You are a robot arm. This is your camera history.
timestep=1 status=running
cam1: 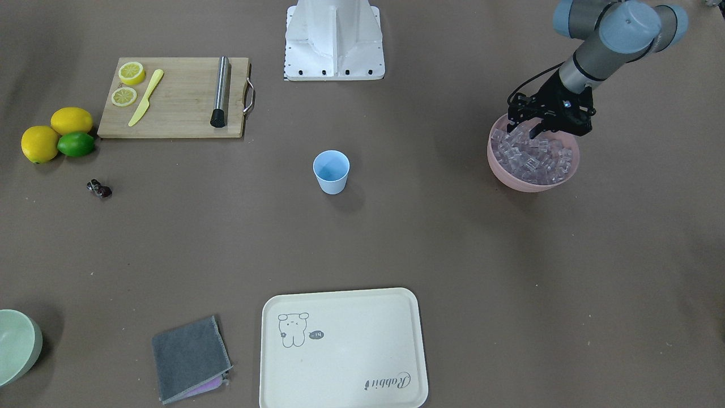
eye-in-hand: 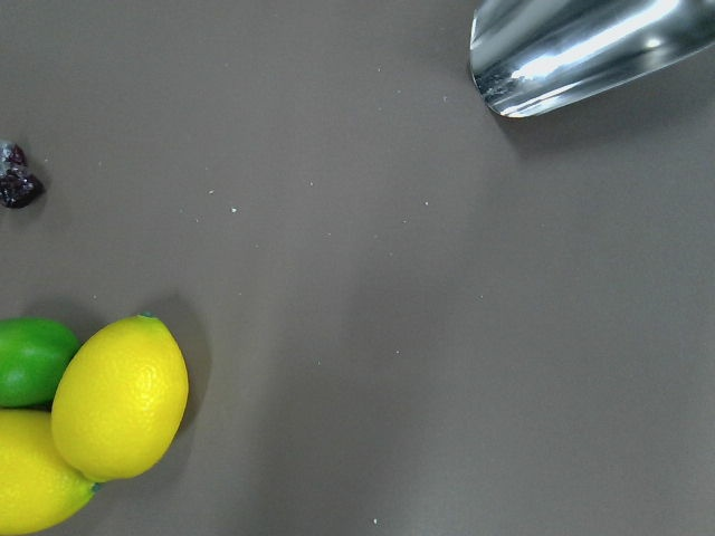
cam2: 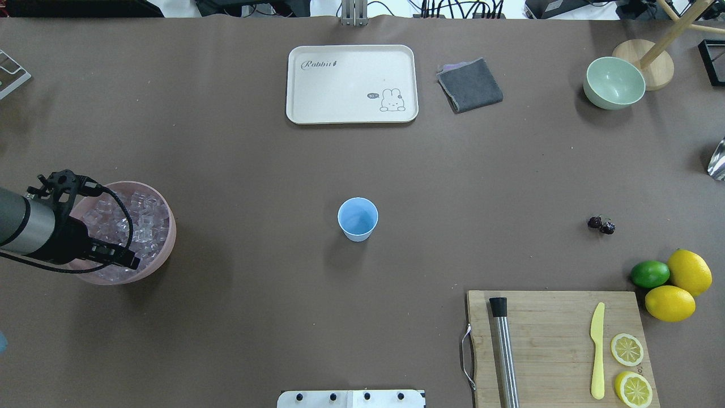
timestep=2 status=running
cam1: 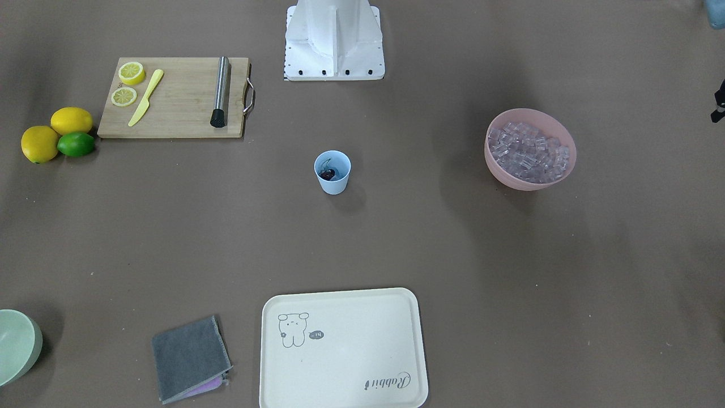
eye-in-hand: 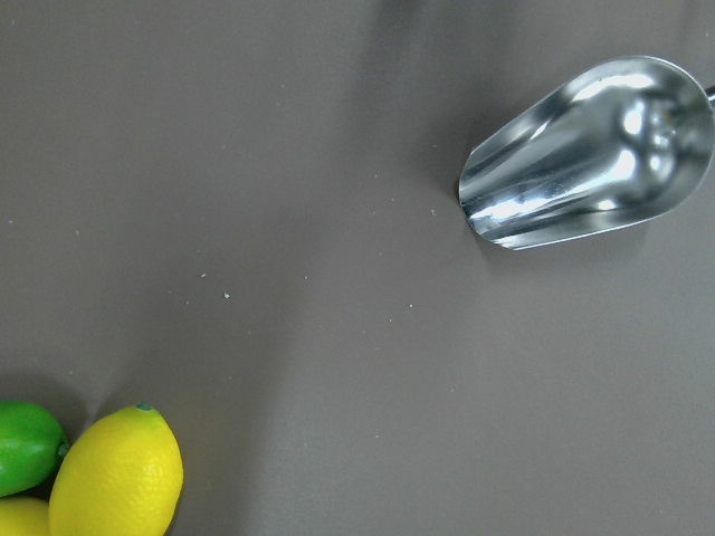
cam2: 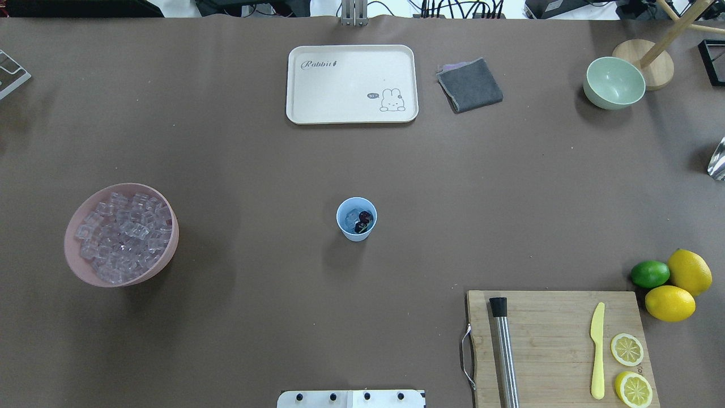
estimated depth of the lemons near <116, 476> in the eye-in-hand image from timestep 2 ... 27.2 centimetres
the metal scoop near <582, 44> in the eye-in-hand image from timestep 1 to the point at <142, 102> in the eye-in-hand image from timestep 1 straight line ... 27.2 centimetres
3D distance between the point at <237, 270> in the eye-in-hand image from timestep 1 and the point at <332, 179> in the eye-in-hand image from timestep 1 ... 8.2 centimetres
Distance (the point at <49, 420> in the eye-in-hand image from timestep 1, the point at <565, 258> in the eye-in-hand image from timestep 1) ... 30.5 centimetres
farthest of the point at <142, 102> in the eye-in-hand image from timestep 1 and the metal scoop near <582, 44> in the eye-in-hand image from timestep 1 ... The point at <142, 102> in the eye-in-hand image from timestep 1
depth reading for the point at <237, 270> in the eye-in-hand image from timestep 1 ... 32.1 centimetres
